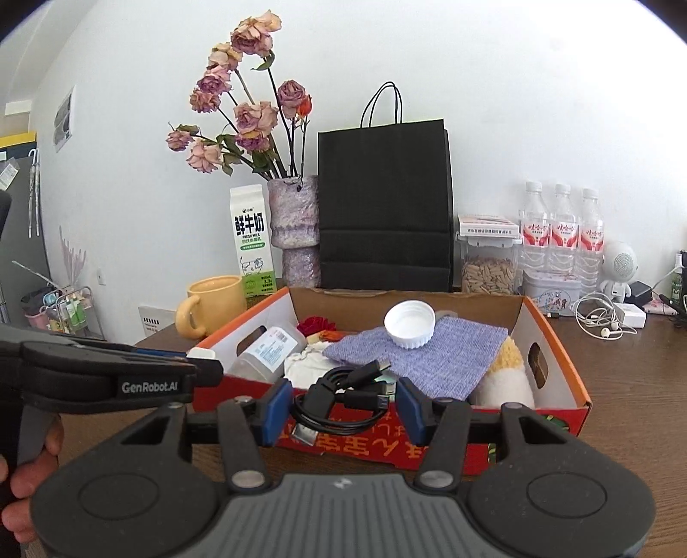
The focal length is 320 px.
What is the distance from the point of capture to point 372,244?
1.909ft

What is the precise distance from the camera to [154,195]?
93.8 centimetres

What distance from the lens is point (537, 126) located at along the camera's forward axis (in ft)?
1.535

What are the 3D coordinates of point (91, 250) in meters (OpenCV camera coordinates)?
(-1.318, -0.313, 1.260)

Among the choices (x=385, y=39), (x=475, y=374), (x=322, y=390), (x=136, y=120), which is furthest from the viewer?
(x=136, y=120)

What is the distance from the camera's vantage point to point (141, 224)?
101.5cm

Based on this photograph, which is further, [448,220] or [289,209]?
[289,209]

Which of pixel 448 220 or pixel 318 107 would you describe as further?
pixel 318 107

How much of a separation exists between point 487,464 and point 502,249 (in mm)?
391

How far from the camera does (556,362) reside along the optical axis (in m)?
0.226

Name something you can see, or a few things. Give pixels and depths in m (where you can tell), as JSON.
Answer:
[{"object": "purple knitted cloth", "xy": [425, 354], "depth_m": 0.244}, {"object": "open orange cardboard box", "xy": [558, 344], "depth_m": 0.232}, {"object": "coiled black USB cable", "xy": [339, 397]}, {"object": "clear labelled bottle", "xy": [266, 352]}, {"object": "white jar lid", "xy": [409, 323], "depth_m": 0.251}]

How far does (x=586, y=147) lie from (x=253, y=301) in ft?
2.491

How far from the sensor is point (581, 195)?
18.36 inches

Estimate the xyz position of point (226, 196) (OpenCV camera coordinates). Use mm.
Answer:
(-331, -317, 813)

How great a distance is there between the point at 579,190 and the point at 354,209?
45.5cm

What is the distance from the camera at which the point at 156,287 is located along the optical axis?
3.572ft

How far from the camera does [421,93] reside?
53.7 centimetres

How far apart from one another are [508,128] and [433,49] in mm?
235
